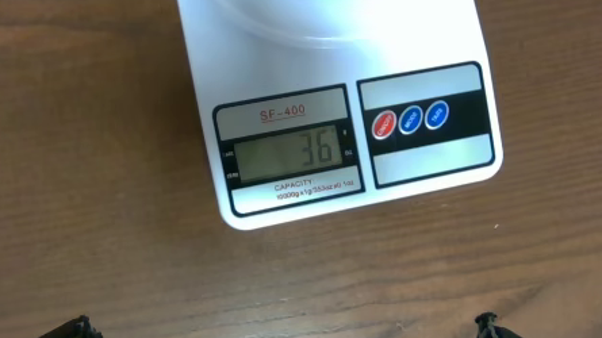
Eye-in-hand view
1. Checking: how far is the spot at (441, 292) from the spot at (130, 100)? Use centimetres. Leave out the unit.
19.4
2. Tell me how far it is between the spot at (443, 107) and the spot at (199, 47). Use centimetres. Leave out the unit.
12.6
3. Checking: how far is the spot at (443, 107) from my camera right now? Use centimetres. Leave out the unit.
23.0
